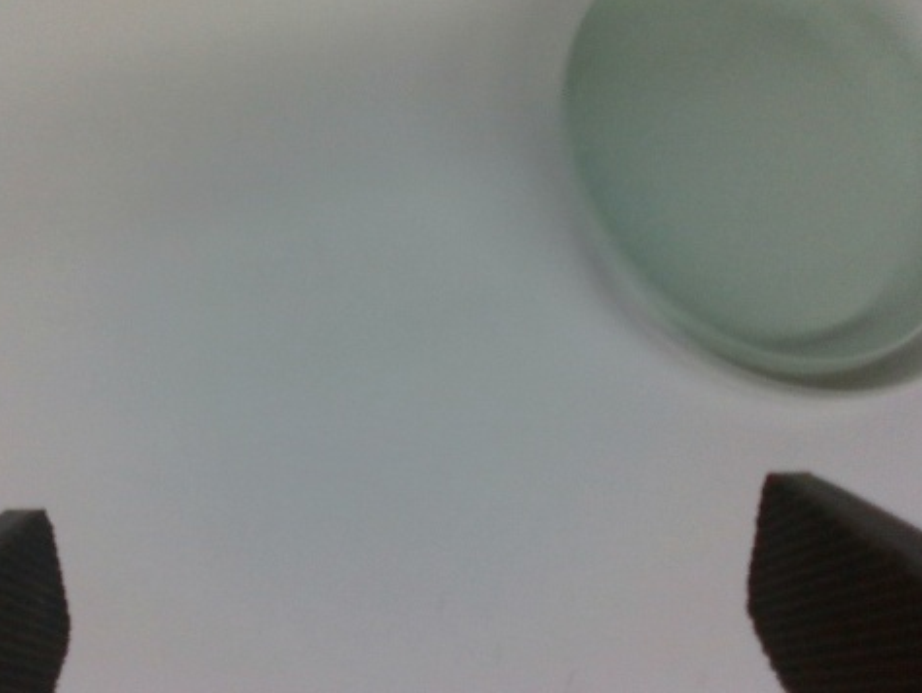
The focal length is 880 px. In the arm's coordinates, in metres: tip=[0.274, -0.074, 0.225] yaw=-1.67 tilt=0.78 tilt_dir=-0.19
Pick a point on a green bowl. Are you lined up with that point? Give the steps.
Green bowl: at (767, 178)
Spot straight below the gripper: (345, 656)
Error right in the image: about 0.197 m
Error up in the image: about 0.199 m
Image right, in the arm's axes = (cos(yaw), sin(yaw)) = (cos(-1.67), sin(-1.67)) = (-0.099, -0.995)
Image up, in the arm's axes = (-sin(yaw), cos(yaw)) = (0.995, -0.099)
Move = error right * image right + error up * image up = 0.197 * (-0.099, -0.995) + 0.199 * (0.995, -0.099) = (0.179, -0.216) m
Goal = tip + move = (0.274, -0.074) + (0.179, -0.216) = (0.453, -0.290) m
Distance to move = sqrt(0.179^2 + (-0.216)^2) = 0.281 m
Lined up (within 0.02 m)? 0.281 >= 0.02, so no
